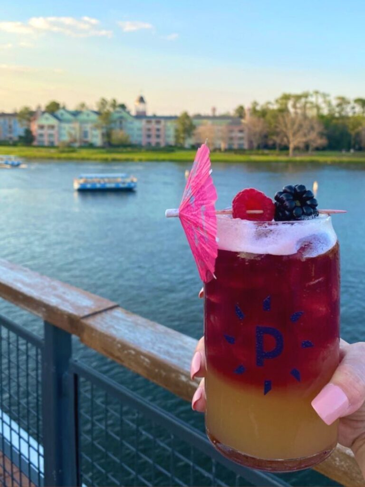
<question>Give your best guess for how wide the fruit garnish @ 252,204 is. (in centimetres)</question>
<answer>2.3</answer>
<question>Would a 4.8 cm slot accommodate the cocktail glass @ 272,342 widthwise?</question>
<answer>nope</answer>
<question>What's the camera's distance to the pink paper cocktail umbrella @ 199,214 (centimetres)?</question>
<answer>42.3</answer>
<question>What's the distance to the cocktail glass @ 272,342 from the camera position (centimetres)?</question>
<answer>42.3</answer>
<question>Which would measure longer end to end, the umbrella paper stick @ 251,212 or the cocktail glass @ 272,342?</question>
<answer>cocktail glass</answer>
